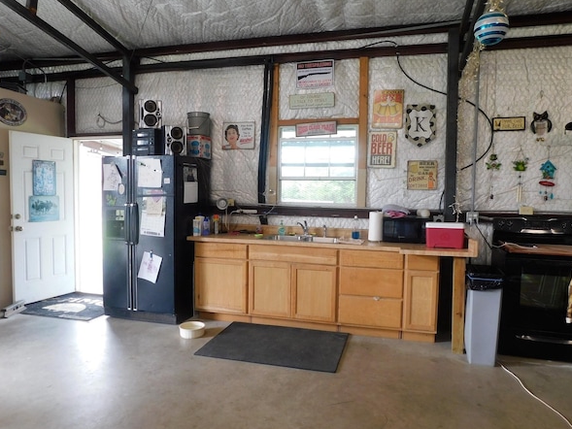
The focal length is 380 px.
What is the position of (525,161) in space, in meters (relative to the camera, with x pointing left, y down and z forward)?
(-2.41, -0.53, 3.79)

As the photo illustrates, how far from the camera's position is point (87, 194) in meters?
5.69

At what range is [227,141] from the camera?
458 centimetres

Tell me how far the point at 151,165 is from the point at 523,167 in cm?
381

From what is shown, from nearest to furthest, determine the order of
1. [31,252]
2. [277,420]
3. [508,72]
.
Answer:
[277,420] < [508,72] < [31,252]

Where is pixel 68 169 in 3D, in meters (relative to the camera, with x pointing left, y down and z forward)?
(2.89, -0.60, 5.04)

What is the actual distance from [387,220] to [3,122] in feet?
14.8

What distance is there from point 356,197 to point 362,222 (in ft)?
0.94

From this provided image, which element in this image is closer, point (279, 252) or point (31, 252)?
point (279, 252)

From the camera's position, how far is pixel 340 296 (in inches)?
147

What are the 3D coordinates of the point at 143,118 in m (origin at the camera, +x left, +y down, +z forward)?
(1.71, -1.14, 4.54)

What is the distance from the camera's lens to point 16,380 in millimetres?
2834

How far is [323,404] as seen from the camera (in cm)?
254

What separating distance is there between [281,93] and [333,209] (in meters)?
1.48

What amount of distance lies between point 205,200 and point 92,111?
210 centimetres

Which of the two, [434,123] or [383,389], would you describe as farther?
[434,123]

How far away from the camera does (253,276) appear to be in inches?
156

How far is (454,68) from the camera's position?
3.77 meters

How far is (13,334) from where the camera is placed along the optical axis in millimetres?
3755

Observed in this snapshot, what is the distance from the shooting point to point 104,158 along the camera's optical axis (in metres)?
4.22

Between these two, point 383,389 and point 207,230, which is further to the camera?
point 207,230

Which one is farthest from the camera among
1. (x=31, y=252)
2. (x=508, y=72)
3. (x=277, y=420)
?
(x=31, y=252)

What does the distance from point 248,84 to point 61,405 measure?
3598 millimetres
